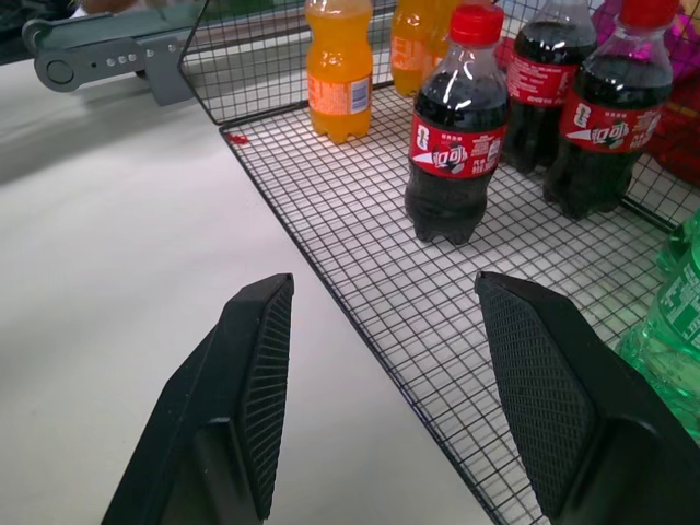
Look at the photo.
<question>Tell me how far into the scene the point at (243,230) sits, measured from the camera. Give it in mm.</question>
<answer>345 mm</answer>
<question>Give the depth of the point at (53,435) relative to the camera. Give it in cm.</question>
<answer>22.9 cm</answer>
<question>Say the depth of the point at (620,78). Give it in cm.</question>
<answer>27.8 cm</answer>
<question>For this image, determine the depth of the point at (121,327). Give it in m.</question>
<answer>0.278 m</answer>
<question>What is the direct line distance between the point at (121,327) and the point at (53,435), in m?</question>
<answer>0.072 m</answer>
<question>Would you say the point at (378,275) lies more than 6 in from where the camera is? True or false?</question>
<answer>True</answer>
